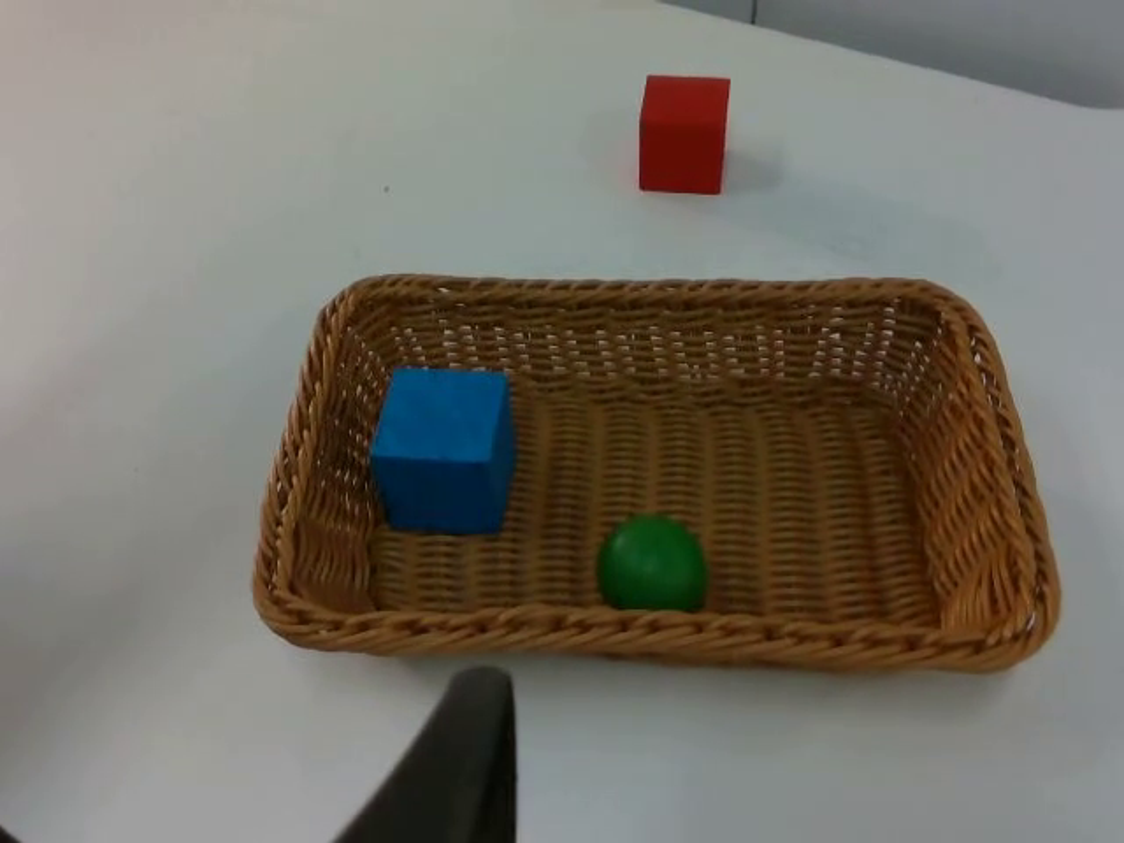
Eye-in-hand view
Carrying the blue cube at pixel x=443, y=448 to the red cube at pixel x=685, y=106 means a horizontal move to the right in the frame.
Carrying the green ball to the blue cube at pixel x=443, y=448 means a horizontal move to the left in the frame.
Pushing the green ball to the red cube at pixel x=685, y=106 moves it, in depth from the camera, farther
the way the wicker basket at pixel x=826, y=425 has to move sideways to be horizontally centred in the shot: left.
